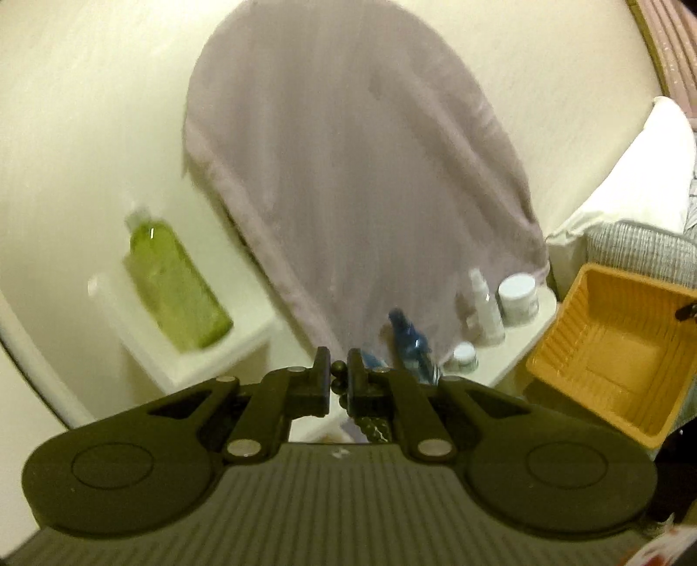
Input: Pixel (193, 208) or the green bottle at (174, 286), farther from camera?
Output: Pixel (193, 208).
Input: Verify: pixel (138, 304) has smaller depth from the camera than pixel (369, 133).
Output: Yep.
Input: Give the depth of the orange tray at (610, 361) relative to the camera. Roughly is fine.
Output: 0.36 m.
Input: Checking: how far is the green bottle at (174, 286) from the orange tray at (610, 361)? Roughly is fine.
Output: 0.59 m.
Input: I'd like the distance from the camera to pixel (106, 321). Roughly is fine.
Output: 0.31 m.
